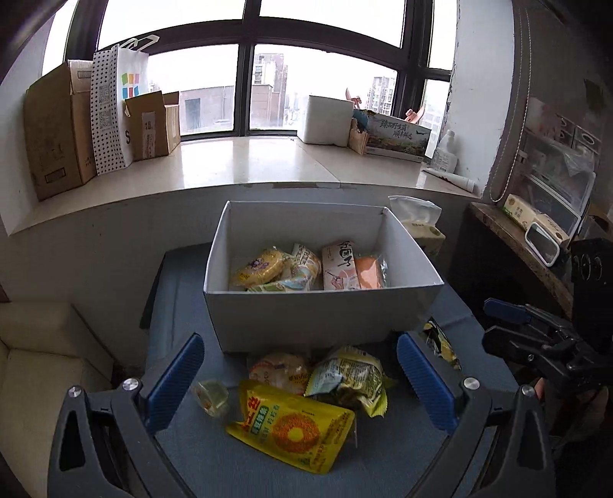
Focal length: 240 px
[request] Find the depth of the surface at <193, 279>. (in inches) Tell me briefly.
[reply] The z-distance from the camera to the surface at <193, 279> is 15.4 inches.
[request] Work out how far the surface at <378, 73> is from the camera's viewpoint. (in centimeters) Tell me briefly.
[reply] The camera sees the surface at <378, 73> at a depth of 77.1 centimeters.
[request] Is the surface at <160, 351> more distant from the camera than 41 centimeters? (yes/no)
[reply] No
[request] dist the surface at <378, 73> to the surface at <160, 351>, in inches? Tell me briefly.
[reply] Taking depth into account, the surface at <378, 73> and the surface at <160, 351> are 49.3 inches apart.
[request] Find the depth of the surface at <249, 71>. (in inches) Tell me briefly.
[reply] In this image, the depth of the surface at <249, 71> is roughly 25.6 inches.
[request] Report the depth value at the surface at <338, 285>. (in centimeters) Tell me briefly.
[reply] From where the picture was taken, the surface at <338, 285> is about 36.7 centimeters away.
